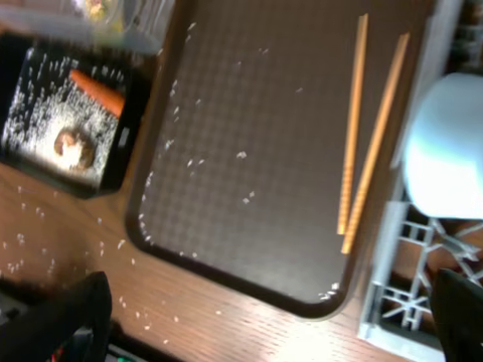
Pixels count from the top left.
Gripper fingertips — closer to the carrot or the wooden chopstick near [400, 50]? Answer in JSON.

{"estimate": "wooden chopstick"}

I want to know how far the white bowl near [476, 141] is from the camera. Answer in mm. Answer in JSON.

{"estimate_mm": 211}

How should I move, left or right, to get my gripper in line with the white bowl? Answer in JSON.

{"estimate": "right"}

